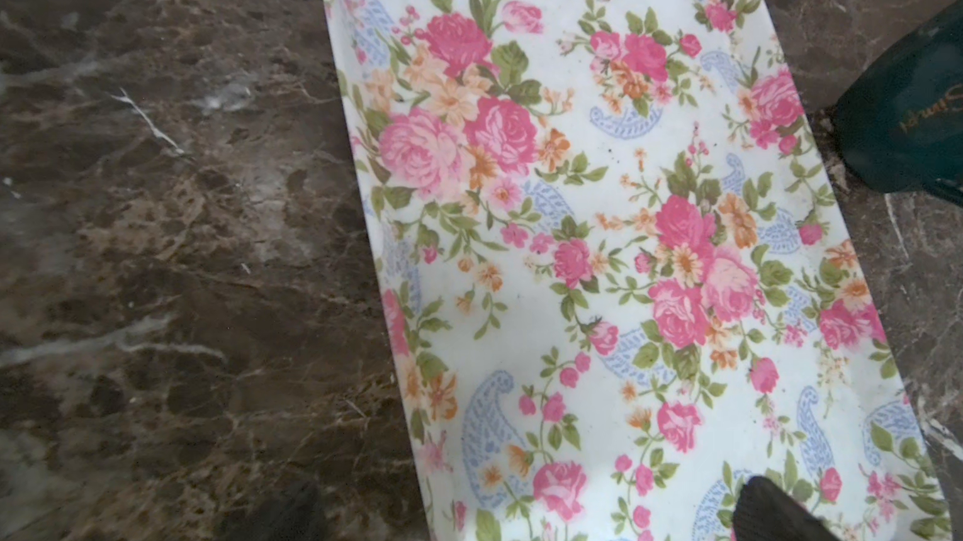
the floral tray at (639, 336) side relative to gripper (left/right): right
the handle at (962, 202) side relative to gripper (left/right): right
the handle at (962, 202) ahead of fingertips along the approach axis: 126 millimeters
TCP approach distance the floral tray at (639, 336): 77 millimeters
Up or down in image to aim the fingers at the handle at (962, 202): up
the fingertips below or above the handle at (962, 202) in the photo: below
